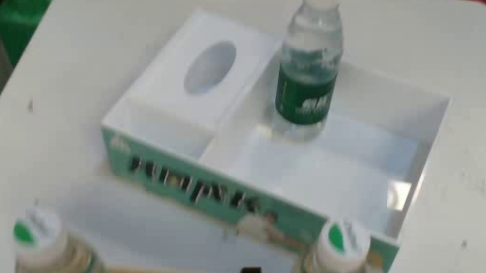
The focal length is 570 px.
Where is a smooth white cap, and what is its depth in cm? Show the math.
Location: (40, 232)
Edge pixels: (40, 208), (40, 266)
Apparent size = 266 - 208 = 58 px
Physical size ≈ 3.5 cm
Depth = focal length * physical size / apparent size = 570 * 3.5 / 58 = 34.4 cm
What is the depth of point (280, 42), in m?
0.623
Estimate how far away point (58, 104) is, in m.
0.660
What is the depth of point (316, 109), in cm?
59.3
